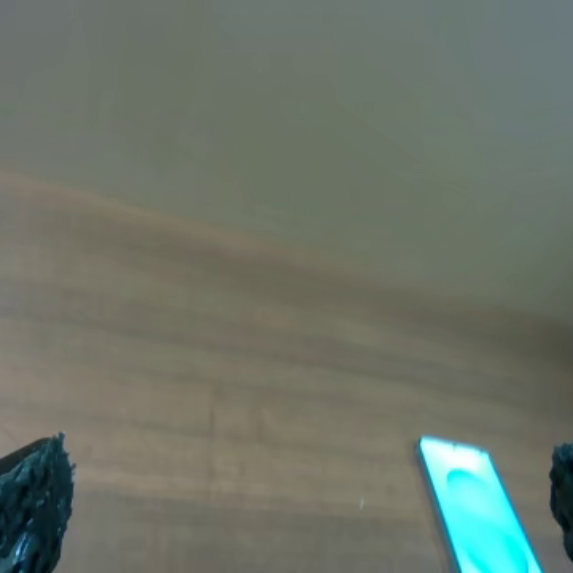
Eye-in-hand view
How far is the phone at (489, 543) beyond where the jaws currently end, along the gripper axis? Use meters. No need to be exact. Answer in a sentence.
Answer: The fingertips would draw even with the phone at (489, 543) after a forward move of 0.17 m.
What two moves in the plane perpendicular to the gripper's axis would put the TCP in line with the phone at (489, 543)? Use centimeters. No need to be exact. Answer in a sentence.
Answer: To center the phone at (489, 543) on the tool axis, the gripper moves 12 cm to the right and 25 cm down.
